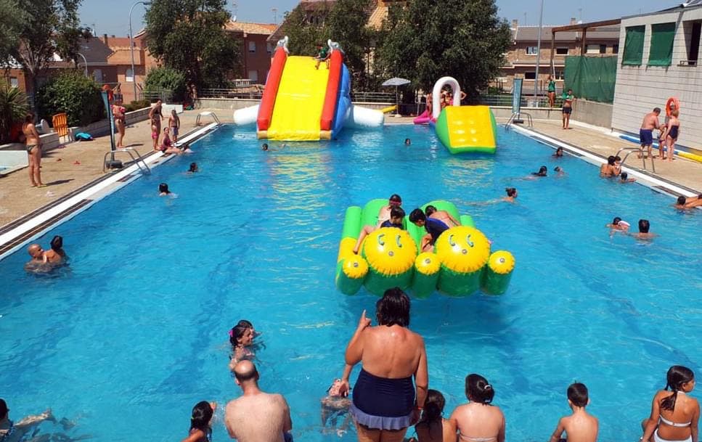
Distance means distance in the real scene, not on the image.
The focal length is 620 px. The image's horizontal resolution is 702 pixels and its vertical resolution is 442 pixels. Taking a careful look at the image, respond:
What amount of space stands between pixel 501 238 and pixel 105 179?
847 centimetres

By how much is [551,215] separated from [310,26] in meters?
26.7

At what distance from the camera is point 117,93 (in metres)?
32.0

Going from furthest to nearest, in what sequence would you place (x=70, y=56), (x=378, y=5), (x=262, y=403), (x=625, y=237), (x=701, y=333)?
(x=378, y=5), (x=70, y=56), (x=625, y=237), (x=701, y=333), (x=262, y=403)

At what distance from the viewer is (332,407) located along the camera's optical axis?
5.29m

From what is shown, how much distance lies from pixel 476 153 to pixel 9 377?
13421 mm

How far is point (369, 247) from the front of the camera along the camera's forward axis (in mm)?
6328

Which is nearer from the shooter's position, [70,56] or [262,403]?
[262,403]

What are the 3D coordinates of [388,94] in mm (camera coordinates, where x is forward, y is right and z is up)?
(30969, 1885, 6306)

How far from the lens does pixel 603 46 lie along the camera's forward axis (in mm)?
55781

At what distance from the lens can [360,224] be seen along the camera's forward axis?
804cm

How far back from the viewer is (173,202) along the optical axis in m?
12.2

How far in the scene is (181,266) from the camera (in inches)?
345

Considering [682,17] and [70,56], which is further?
[70,56]

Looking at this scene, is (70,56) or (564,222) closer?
(564,222)

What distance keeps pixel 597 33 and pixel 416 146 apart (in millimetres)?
44679

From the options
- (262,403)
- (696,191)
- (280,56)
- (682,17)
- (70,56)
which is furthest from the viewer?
(70,56)

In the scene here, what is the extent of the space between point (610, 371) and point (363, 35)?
28225 mm

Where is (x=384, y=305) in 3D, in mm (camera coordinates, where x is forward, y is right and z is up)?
(3654, 197, -500)

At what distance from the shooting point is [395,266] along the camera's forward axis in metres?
6.25

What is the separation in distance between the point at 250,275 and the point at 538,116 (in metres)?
21.1

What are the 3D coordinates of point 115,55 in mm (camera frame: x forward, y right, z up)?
(58344, -22123, 15568)

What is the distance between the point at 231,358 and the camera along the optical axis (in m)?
6.23
